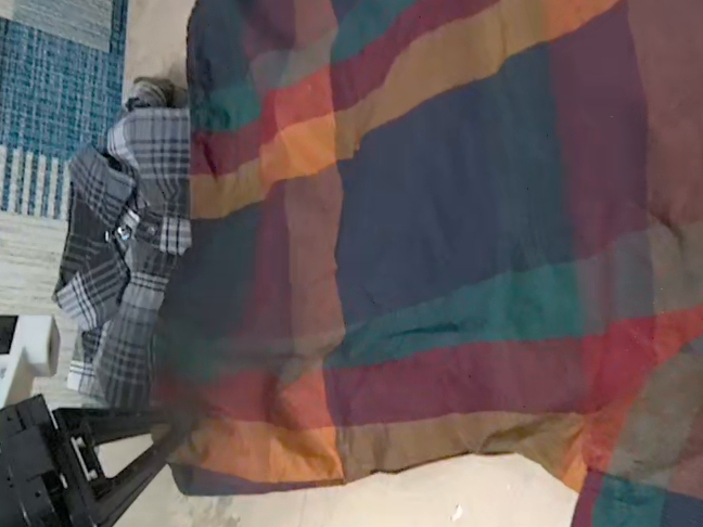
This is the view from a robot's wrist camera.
[request] Checking: how far is the spot at (336, 45) from my camera right now (cm)? No need to be exact. Digits only.
[reply] 52
[request] how far away is the spot at (457, 62) from the spot at (336, 45)
I need it in cm. No need to be exact. Digits only.
[reply] 13
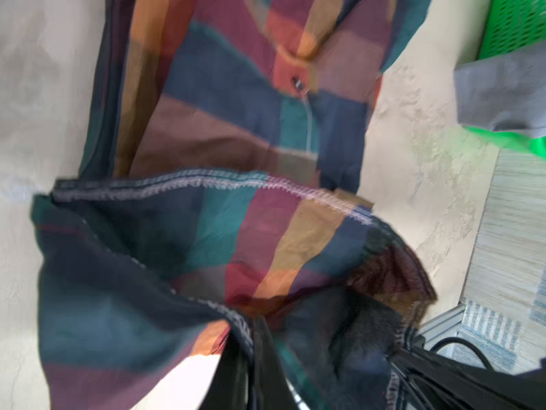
[request] Checking: how far is the spot at (220, 263) from my camera right now (cm)? No need to be exact. Digits only.
[reply] 17
[request] how far away is the spot at (277, 96) from the spot at (220, 263)
I need it in cm. No need to be exact. Digits only.
[reply] 12
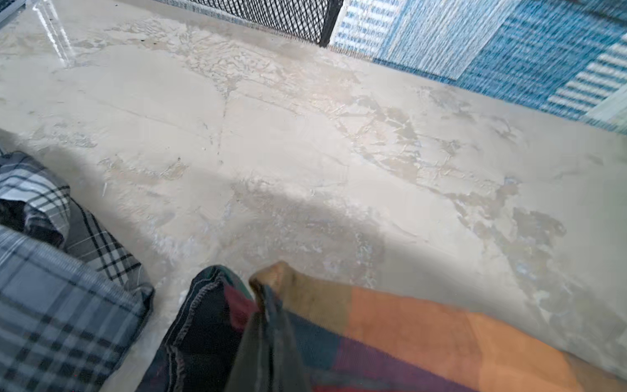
[request] Checking: how far is the spot at (107, 232) from my camera right now (cm)? No need to be exact. Digits only.
[reply] 19
[request] how far away is the spot at (107, 232) from the spot at (89, 70)
I need it in cm. No need to be exact. Digits only.
[reply] 18
